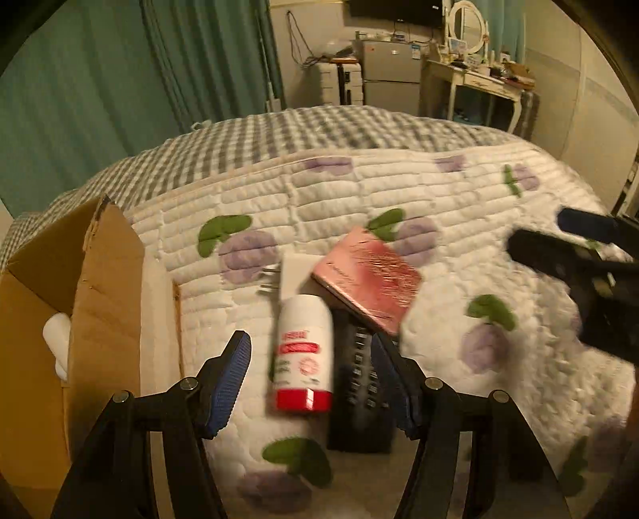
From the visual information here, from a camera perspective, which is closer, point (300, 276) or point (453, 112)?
point (300, 276)

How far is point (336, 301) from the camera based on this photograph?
16.0 cm

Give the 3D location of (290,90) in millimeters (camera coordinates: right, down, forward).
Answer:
(-150, -1426, 1525)

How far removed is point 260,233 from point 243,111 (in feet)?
6.63

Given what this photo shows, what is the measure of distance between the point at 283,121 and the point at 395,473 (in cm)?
37.2

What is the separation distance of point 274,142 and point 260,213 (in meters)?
0.10

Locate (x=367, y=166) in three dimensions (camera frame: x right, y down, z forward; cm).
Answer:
(5.1, -9.5, 20.1)

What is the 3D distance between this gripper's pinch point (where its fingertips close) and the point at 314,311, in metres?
0.03

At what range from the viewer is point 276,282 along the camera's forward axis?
188 mm

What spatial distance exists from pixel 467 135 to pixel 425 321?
32.4 centimetres

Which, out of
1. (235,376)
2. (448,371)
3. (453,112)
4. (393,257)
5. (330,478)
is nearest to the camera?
(235,376)

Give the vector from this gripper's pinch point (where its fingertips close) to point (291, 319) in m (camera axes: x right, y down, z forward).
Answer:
(-0.012, -0.005, 0.025)

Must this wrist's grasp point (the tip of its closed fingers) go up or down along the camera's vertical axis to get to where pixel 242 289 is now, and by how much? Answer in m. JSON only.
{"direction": "up", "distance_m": 0.022}

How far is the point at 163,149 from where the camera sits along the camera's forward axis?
305 mm

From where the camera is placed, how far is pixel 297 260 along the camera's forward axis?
0.18 meters

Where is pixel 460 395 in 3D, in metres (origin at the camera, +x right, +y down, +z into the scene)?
(0.053, 0.043, 0.067)

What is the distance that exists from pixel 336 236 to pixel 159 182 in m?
0.22

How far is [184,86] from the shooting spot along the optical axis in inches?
53.11

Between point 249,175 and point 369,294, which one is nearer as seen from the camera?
point 369,294

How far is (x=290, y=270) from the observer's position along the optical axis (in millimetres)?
177

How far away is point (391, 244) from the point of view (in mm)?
197

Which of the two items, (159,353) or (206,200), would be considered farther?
(206,200)

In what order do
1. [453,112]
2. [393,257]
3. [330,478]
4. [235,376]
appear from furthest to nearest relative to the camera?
[453,112] → [393,257] → [330,478] → [235,376]

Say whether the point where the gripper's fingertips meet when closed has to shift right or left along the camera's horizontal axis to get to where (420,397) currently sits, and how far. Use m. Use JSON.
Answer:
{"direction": "right", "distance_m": 0.038}

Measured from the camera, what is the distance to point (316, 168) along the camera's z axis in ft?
0.63

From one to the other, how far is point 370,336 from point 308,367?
4.7cm

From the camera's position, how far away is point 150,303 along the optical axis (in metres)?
0.13
